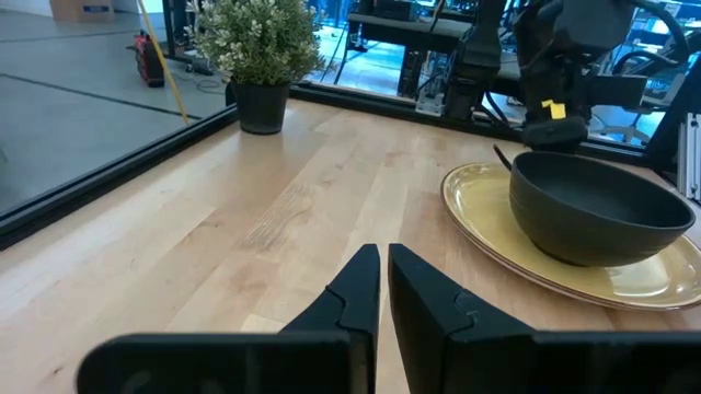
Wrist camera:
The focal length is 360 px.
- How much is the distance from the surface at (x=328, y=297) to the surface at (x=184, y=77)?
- about 393.9 cm
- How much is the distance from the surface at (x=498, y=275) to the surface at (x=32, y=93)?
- about 357.9 cm
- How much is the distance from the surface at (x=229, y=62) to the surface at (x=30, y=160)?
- about 210.6 cm
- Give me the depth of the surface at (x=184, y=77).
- about 343.5 cm
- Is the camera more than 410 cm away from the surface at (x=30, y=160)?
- no
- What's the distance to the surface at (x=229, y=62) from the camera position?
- about 43.9 cm
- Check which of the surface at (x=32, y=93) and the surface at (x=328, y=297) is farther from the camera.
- the surface at (x=32, y=93)
